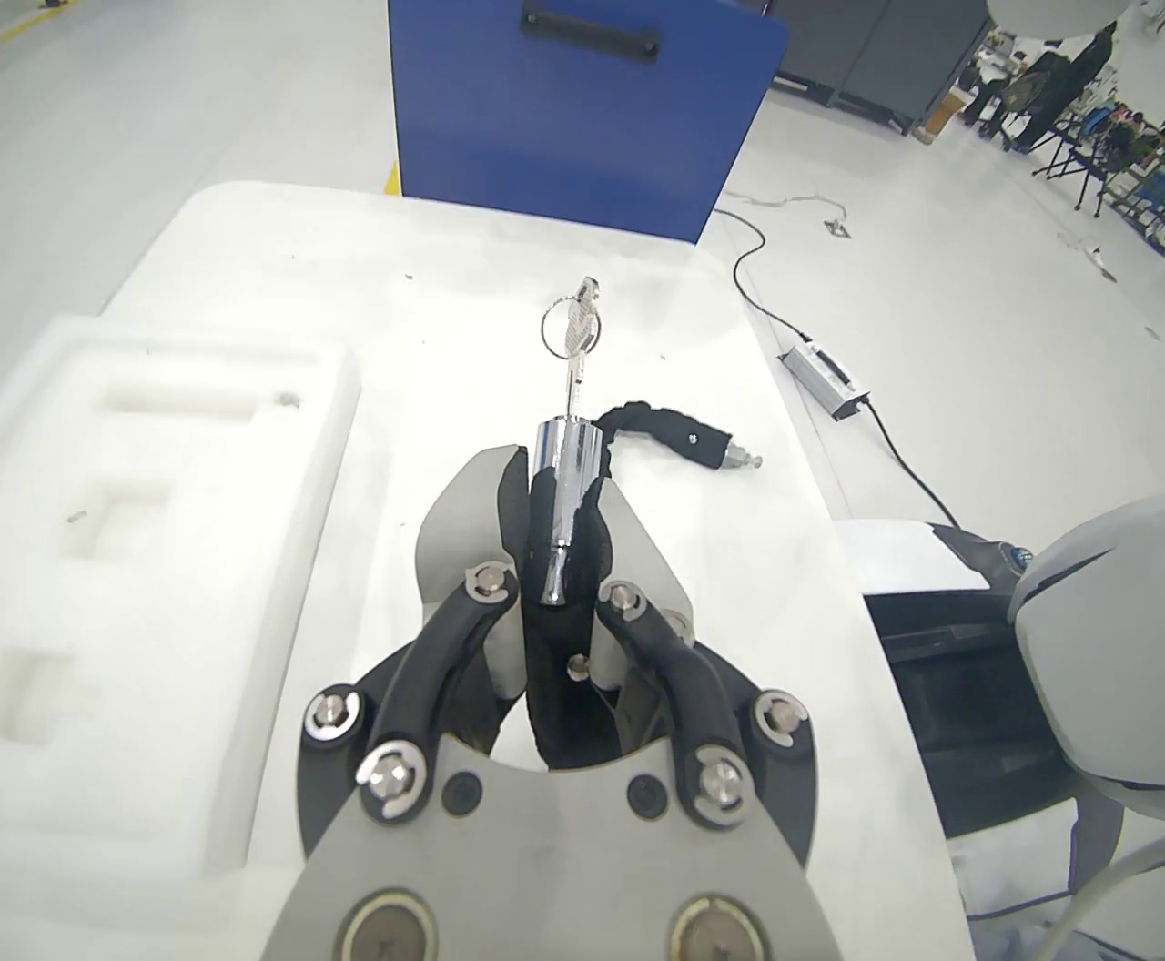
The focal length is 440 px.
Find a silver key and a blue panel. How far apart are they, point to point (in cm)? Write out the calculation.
Silver key: at (577, 351), depth ≈ 13.6 cm
Blue panel: at (583, 111), depth ≈ 46.6 cm
Offset in the image plane ≈ 37.7 cm
Depth offset = 46.6 − 13.6 = 33.0 cm
Straight-line distance = √(offset in the image plane² + depth offset²) = √(37.7² + 33.0²) = 50.1 cm
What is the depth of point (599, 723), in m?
0.111
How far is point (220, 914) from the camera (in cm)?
17.0
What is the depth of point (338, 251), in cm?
41.4
